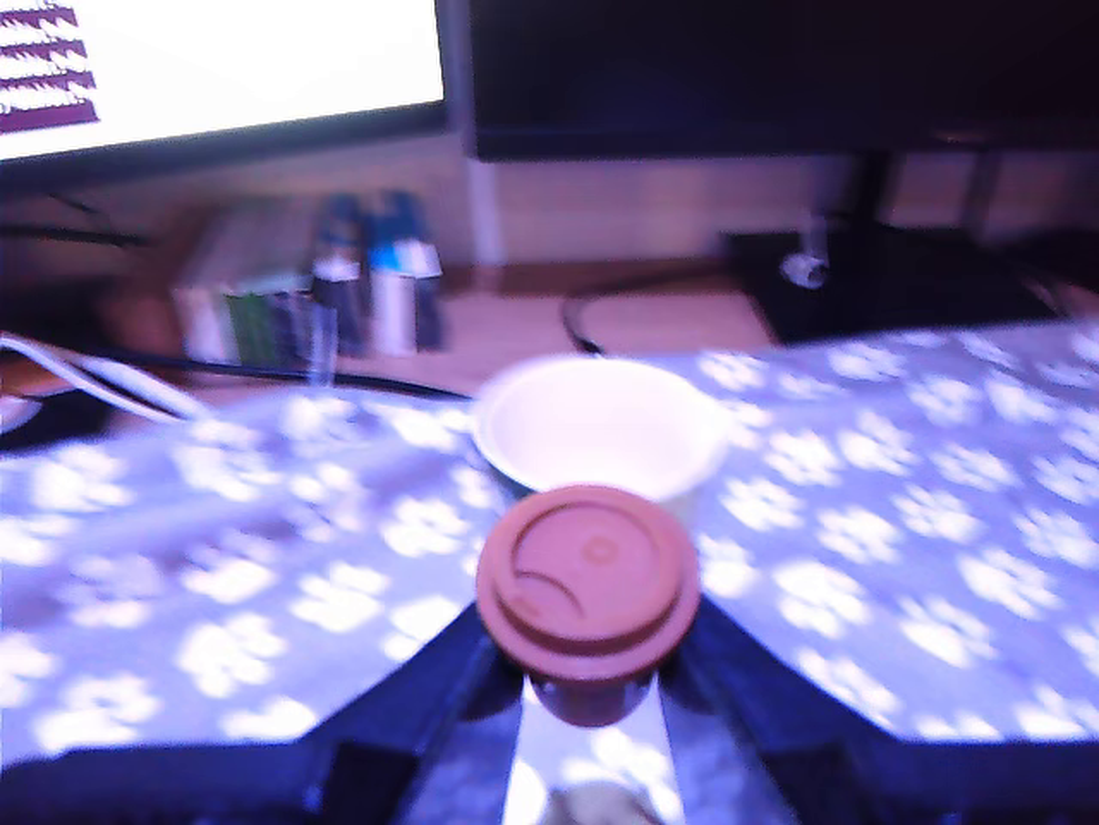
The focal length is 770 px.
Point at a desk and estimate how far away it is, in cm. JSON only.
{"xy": [892, 569], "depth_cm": 31.1}
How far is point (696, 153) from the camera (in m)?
0.429
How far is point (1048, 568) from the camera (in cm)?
31.2
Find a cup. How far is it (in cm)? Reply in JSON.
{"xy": [596, 423], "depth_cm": 30.4}
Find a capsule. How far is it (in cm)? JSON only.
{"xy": [586, 592], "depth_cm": 10.0}
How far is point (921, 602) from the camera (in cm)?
29.7
